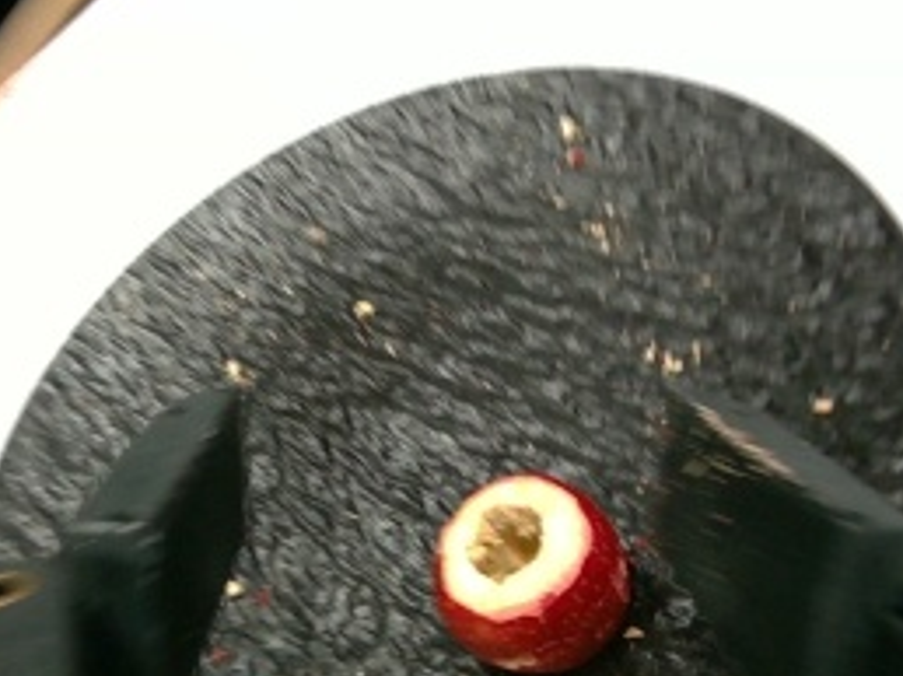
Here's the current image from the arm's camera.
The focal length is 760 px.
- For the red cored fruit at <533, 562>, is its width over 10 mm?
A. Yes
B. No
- A.
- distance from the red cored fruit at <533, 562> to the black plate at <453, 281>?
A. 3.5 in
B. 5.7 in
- A.
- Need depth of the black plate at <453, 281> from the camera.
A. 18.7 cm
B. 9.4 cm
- A.
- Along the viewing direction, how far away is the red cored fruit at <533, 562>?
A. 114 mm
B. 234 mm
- A.
